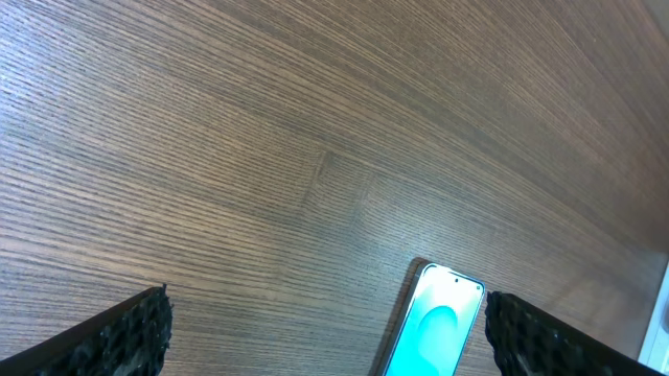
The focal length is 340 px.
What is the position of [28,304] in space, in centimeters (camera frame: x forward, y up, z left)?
(14.6, -5.0, 13.3)

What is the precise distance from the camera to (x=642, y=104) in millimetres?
378

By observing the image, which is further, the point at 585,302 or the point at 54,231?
the point at 585,302

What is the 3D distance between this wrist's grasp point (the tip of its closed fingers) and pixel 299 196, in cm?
11.0

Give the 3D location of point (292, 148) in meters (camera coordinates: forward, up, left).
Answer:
(0.195, 0.023, 0.025)

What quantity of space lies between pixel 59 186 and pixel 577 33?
406mm

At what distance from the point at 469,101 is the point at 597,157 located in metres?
0.195

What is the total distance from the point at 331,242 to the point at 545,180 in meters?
0.221

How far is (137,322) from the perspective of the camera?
80 mm

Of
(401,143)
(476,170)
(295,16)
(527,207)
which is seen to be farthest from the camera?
(527,207)

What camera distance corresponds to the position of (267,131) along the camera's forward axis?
187mm

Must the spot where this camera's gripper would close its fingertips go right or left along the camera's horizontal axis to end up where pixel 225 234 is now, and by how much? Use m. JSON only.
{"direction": "left", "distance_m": 0.058}

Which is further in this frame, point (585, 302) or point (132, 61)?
point (585, 302)

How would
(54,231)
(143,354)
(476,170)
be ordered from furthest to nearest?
(476,170) → (54,231) → (143,354)

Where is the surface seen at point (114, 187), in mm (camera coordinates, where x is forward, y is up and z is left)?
(157, 1, 103)

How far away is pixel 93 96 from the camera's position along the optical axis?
0.491 ft

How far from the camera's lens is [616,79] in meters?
0.347

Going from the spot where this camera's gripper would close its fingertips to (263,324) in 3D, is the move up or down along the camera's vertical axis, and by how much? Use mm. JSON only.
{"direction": "down", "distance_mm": 45}

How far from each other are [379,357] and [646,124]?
409 millimetres

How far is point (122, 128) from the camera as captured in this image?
0.511 feet

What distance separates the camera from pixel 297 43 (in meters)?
0.190

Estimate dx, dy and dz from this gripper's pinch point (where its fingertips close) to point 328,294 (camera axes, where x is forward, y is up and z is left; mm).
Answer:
(119, -33, 3)

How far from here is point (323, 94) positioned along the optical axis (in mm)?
200

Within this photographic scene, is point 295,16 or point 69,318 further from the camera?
point 295,16

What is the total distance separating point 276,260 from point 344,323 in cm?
6.7

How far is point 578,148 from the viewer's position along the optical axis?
0.329 meters
